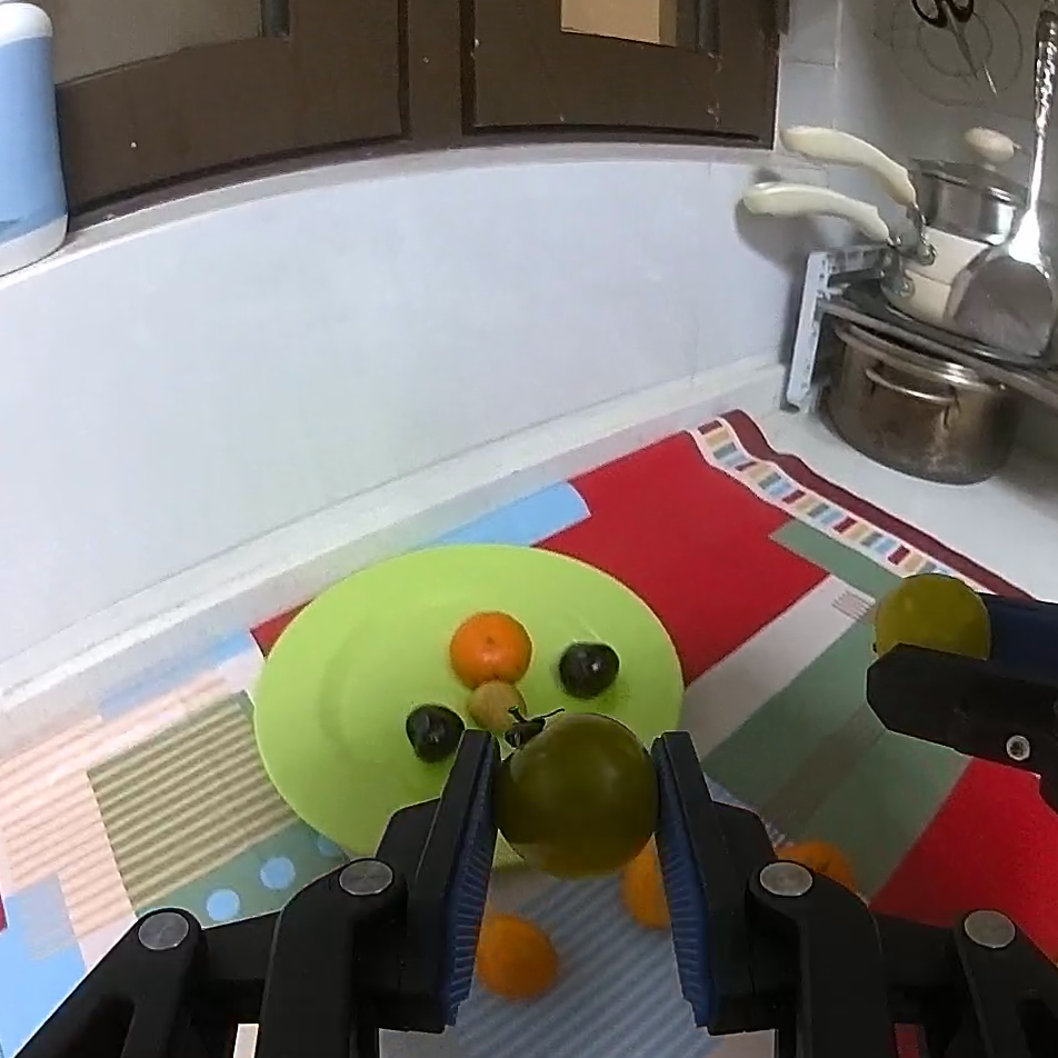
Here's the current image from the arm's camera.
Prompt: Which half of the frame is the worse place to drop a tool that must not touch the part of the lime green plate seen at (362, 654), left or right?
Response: left

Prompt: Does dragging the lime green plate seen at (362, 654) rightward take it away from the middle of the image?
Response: no

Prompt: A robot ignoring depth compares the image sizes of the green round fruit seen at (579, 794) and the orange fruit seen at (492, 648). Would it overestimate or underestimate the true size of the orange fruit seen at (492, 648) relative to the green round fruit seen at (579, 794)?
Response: underestimate

